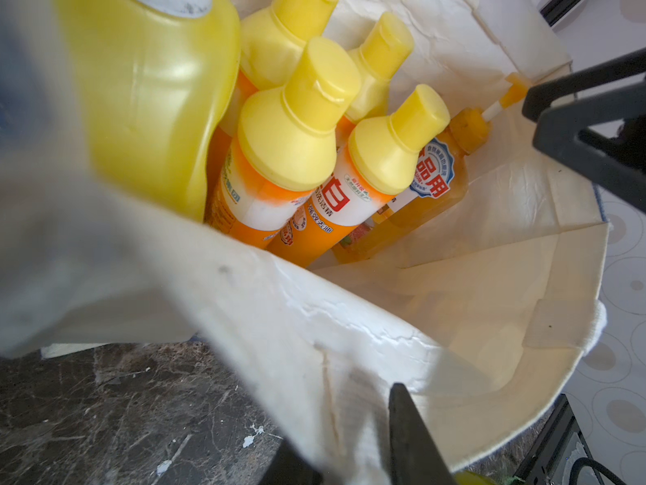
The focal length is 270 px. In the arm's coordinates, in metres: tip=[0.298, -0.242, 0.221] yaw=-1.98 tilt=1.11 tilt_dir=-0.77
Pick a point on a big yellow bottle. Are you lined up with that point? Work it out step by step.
Big yellow bottle: at (281, 158)
Going straight down, the gripper lands at: (216, 409)
Gap right in the picture ≈ -0.037 m, ignoring height (the point only appears right of the landing spot because of the viewpoint)
Gap up in the picture ≈ 0.092 m
Picture right, in the arm's axes = (cos(yaw), sin(yaw)) = (cos(-1.98), sin(-1.98)) = (-0.398, -0.917)
Picture up, in the arm's axes = (-sin(yaw), cos(yaw)) = (0.917, -0.398)
Move = gap right * picture right + gap up * picture up = -0.037 * (-0.398, -0.917) + 0.092 * (0.917, -0.398) = (0.099, -0.003) m
Target = tip + move = (0.298, -0.242) + (0.099, -0.003) = (0.397, -0.245) m
Distance to move = sqrt(0.099^2 + (-0.003)^2) = 0.099 m
Lined up (within 0.02 m)? 0.099 >= 0.02, so no
